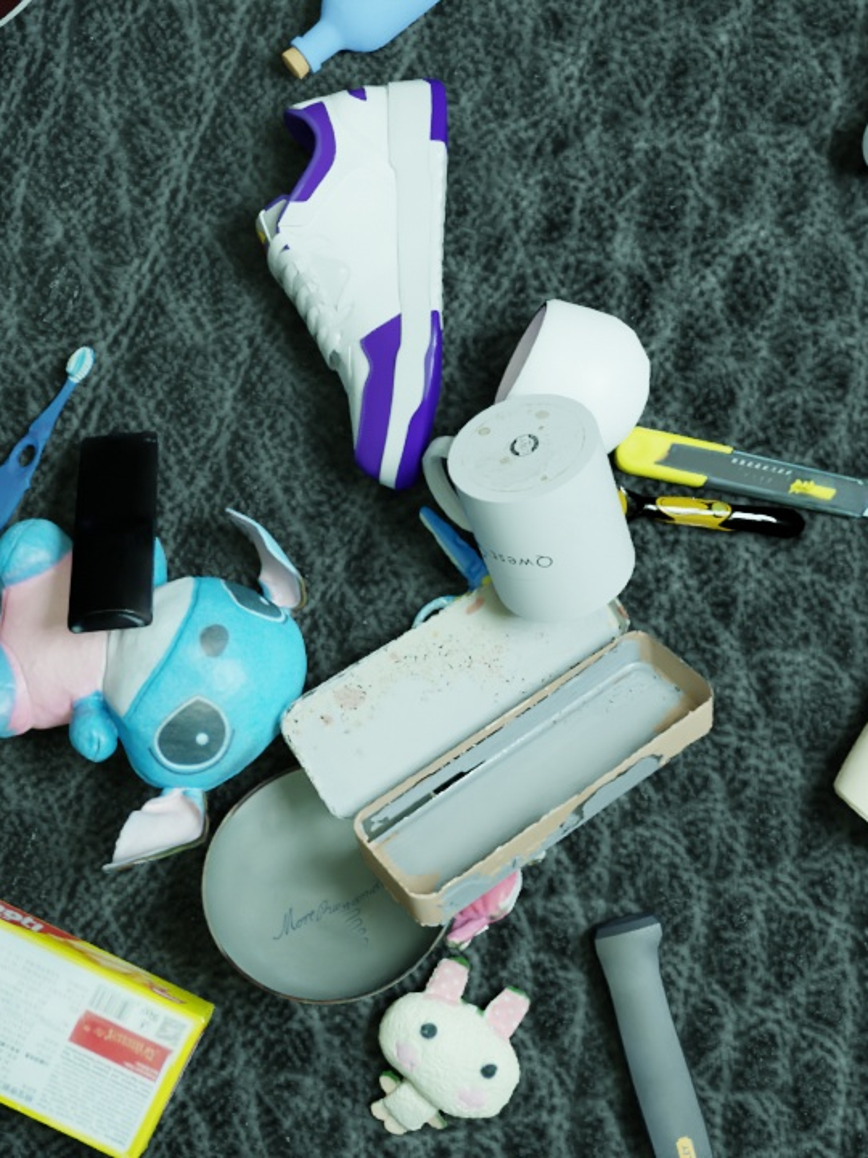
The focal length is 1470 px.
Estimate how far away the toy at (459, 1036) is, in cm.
85.9
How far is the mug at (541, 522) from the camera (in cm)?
82.6
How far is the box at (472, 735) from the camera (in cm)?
83.8
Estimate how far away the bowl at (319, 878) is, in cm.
84.1
